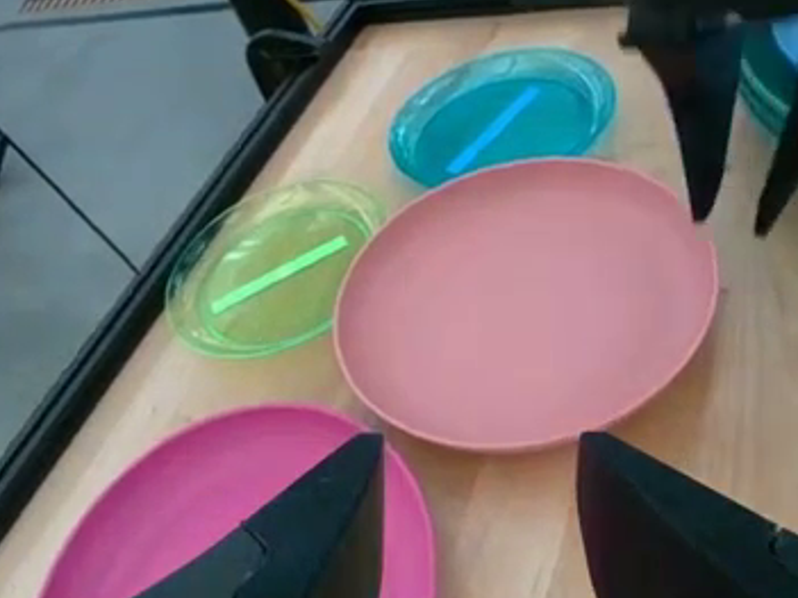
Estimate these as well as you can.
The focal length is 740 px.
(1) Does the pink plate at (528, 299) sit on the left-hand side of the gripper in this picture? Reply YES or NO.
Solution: NO.
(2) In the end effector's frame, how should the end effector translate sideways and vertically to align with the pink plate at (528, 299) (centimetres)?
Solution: It's 5.3 centimetres to the right and 5.8 centimetres down.
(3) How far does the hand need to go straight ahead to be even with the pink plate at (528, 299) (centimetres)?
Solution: I'd say 29.6 centimetres.
